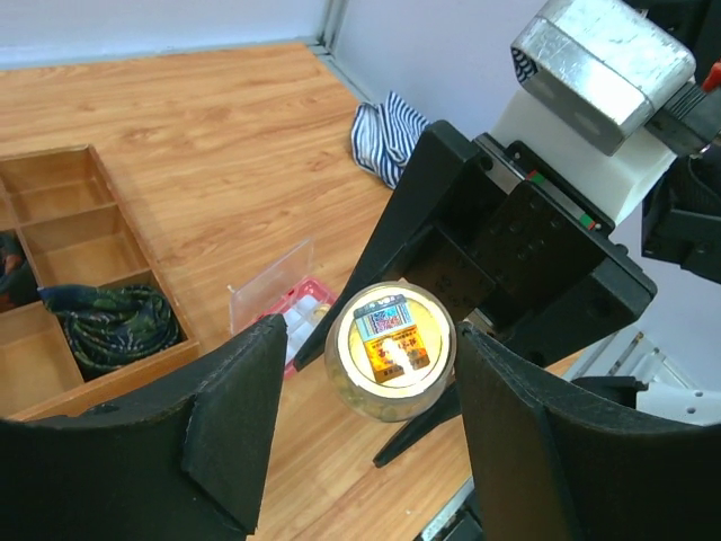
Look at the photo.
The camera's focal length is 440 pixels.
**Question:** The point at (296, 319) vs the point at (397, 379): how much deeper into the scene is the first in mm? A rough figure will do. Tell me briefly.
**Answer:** Just about 332 millimetres.

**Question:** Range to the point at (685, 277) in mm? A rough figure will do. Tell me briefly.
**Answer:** Its depth is about 581 millimetres.

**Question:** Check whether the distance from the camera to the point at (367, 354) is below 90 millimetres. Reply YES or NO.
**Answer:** NO

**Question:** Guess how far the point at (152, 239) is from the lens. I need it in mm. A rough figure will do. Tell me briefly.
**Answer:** That's 473 millimetres.

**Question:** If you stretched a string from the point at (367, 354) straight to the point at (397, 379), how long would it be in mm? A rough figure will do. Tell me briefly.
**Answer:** ~12 millimetres

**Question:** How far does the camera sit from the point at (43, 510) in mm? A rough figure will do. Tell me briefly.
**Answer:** About 46 millimetres from the camera.

